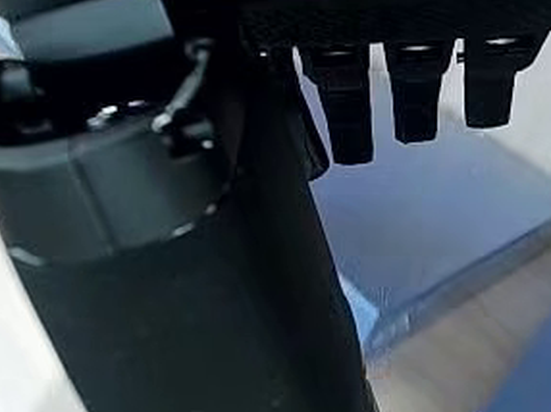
Relative to point (318,349), point (446,359) is further back by 17.1 centimeters.
Measured from the camera, point (54,174) is 5.4 centimeters away.
Between point (532,351) and point (158,266), the object deeper in the scene is point (532,351).
Seen from the camera, point (282,139) lies at a depth of 6.5 centimeters.
